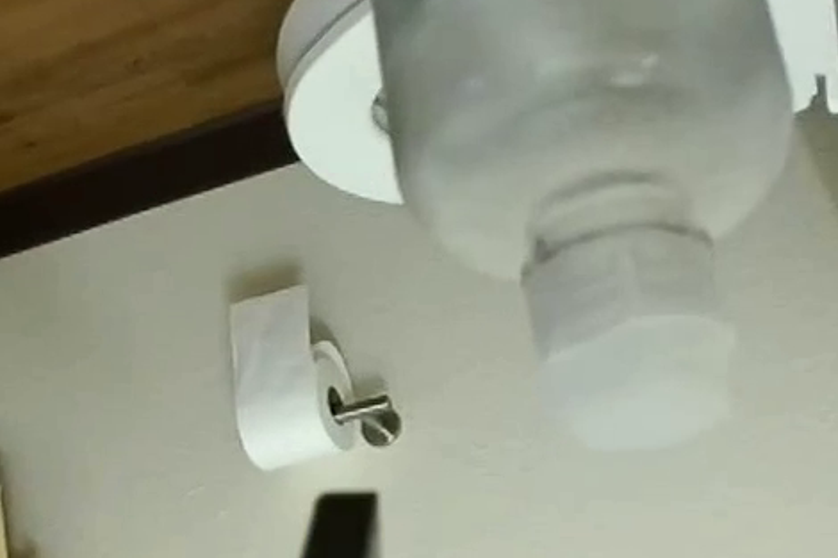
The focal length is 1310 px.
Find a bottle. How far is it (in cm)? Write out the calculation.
Position in the image: (582, 68)
Edge pixels: (385, 111), (781, 61)
Span in the image = √((781 − 385)² + (111 − 61)²) = 399 px
True span ≈ 5.8 cm
Depth = focal length × true span / span in the image = 1310 × 5.8 / 399 = 19.0 cm
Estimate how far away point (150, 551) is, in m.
1.538
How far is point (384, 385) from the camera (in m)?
1.511
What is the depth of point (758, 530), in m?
1.330
